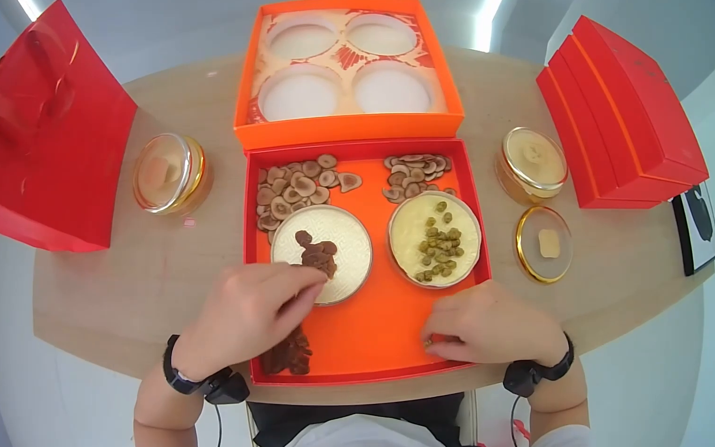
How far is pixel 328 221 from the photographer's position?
0.340 m

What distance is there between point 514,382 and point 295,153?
0.393 metres

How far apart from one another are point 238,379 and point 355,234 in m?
0.213

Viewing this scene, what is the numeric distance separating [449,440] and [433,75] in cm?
67.4

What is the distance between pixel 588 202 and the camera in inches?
14.91

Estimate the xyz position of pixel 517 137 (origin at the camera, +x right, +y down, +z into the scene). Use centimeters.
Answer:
(24.1, -12.8, 37.4)

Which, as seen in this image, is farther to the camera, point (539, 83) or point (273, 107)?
point (539, 83)

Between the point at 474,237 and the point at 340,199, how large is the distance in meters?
0.179

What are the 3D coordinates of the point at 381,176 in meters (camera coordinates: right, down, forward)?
(0.032, -0.064, 0.391)

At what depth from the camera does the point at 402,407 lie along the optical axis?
43.3 cm

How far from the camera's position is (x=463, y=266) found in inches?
13.03

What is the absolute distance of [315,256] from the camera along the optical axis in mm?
325

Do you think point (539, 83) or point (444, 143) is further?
point (539, 83)

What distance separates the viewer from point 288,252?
12.99 inches

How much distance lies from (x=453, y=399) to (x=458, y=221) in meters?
0.386

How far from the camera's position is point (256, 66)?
37.4cm

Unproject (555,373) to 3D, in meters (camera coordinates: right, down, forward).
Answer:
(0.227, 0.172, 0.242)

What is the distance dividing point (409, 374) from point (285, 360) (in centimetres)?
15.0

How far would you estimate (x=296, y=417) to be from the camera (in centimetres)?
42.3

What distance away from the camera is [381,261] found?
0.367 meters
